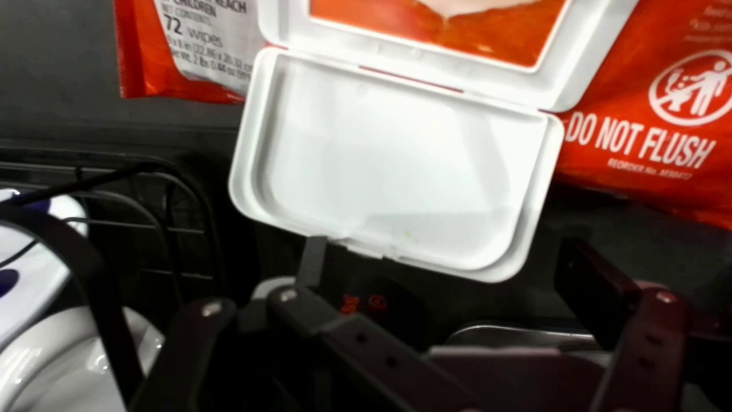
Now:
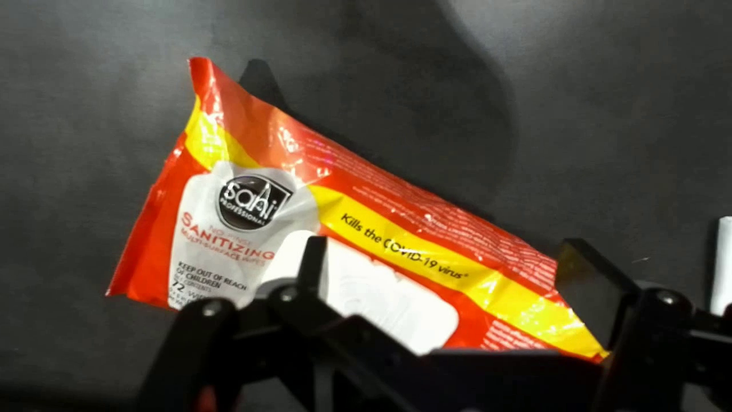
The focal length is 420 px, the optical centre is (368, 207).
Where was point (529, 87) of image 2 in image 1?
out of view
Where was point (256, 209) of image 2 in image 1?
out of view
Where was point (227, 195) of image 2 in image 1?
out of view
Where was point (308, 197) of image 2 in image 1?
out of view
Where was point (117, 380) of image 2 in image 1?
[108, 117]
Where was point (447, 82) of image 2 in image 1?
out of view
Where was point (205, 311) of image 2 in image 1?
on the gripper
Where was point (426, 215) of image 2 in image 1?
out of view
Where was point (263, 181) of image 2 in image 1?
out of view
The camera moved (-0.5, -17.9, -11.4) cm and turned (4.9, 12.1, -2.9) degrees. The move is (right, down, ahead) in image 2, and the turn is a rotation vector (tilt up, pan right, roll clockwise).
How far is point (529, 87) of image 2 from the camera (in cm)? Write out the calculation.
Same point in image 1: out of view, so can't triangulate
Estimated depth ~ 23.8 cm
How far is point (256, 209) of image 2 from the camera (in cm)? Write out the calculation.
Same point in image 1: out of view, so can't triangulate
Estimated depth ~ 21.3 cm
